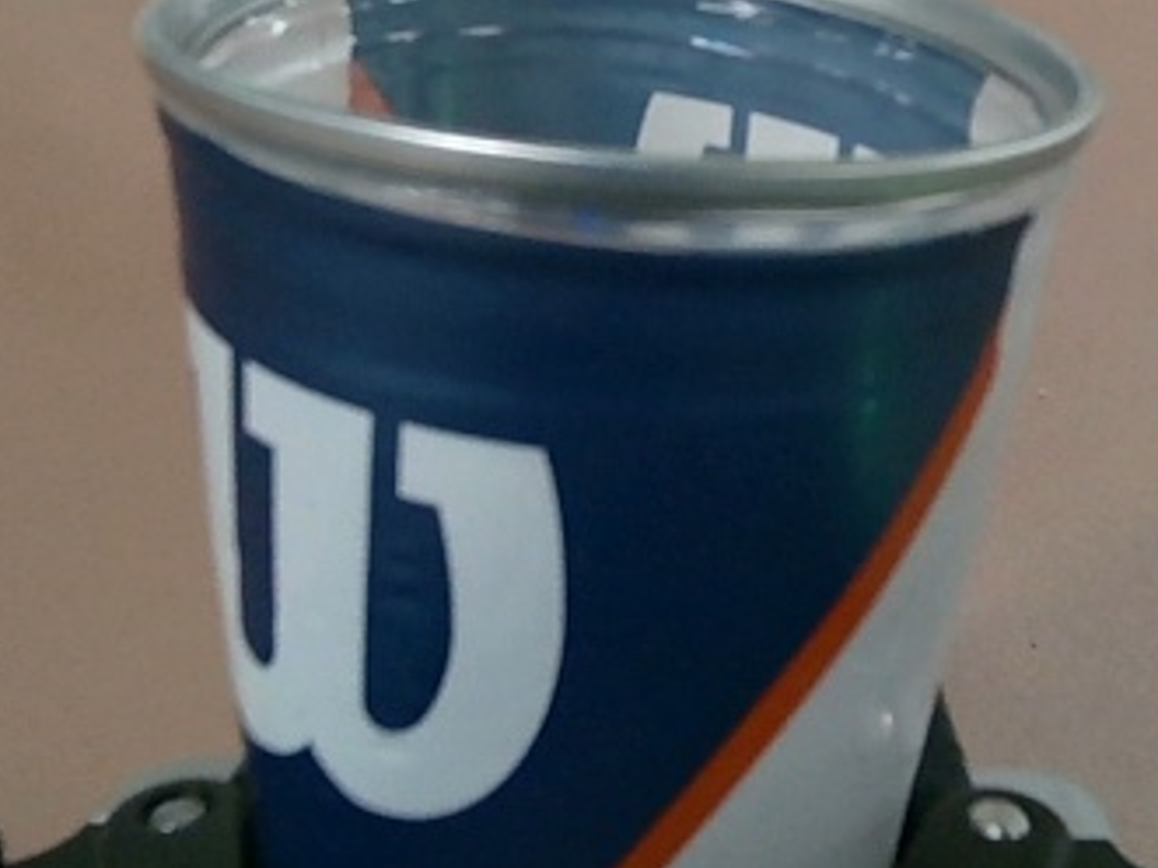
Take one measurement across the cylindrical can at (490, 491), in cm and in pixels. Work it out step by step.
Actual size ≈ 5.8 cm
Endpoints: (208, 491), (981, 491)
Size in the image = 981 - 208 = 773 px
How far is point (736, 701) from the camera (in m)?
0.096
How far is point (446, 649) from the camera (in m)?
0.093
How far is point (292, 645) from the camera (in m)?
0.098
